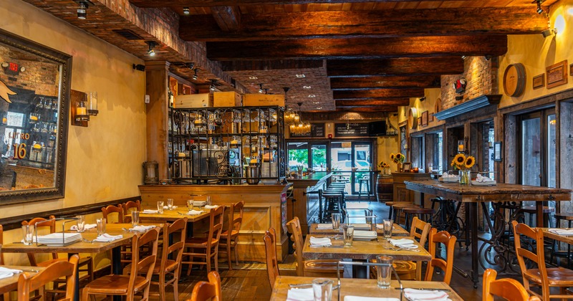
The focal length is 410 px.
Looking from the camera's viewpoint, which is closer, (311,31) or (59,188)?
(59,188)

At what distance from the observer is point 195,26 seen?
19.1 feet

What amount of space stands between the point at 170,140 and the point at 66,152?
219 cm

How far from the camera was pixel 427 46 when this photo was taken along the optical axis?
6.89m

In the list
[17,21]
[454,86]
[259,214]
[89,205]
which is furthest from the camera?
[454,86]

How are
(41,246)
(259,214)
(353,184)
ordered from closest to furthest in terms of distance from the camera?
(41,246)
(259,214)
(353,184)

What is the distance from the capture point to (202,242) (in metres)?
5.07

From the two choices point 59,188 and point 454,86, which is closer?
point 59,188

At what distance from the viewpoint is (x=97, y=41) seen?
5.14m

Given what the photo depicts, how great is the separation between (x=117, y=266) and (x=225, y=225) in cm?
238

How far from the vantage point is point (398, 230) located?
3.81 meters

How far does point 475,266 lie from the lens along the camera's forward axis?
4.76 metres

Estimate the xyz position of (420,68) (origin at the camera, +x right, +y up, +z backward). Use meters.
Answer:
(2.71, 1.66, -8.39)

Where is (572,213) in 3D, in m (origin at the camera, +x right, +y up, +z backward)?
(3.72, -0.82, -5.38)

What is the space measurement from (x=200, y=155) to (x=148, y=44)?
190 cm

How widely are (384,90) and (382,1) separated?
26.2ft

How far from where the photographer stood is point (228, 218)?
609 centimetres

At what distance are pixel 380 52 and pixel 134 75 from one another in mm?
3895

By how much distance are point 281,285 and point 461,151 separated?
7676 millimetres

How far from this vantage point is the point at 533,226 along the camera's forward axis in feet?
21.1

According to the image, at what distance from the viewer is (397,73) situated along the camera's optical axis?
27.5 ft

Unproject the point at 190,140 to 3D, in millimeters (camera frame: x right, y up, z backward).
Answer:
(-1716, 174, -7422)
